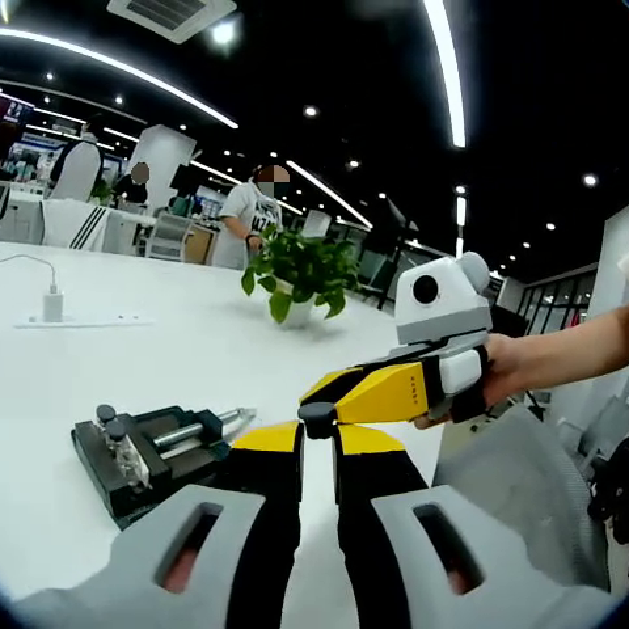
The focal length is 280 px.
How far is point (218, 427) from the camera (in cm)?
25.5
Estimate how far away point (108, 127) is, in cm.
363.4
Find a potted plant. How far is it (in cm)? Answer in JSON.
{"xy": [304, 271], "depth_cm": 75.5}
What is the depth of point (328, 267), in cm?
76.3
